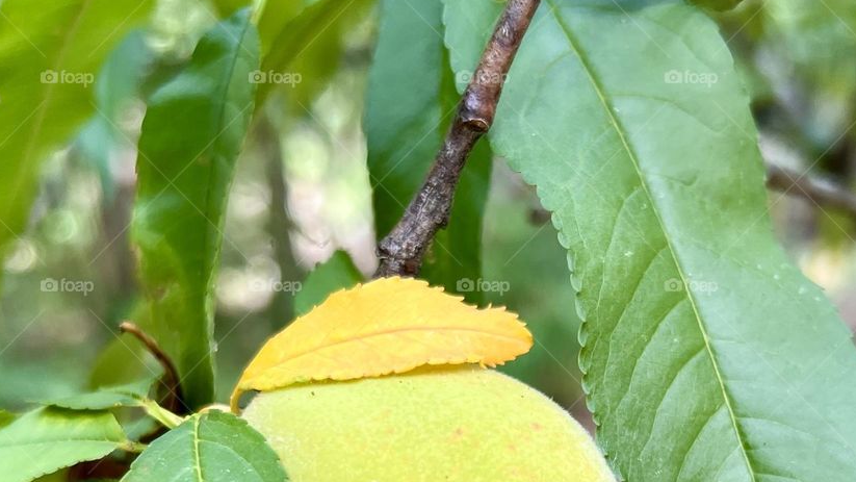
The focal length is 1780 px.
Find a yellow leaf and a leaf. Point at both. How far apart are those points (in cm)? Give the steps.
Yellow leaf: at (383, 336), depth ≈ 21.5 cm
Leaf: at (688, 314), depth ≈ 21.9 cm
Difference across the image ≈ 3.7 cm
Depth difference = 21.9 - 21.5 = 0.4 cm
Total distance = √(difference across the image² + depth difference²) = √(3.7² + 0.4²) = 3.7 cm
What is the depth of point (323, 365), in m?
0.22
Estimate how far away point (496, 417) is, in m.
0.21
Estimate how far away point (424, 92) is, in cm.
26.7
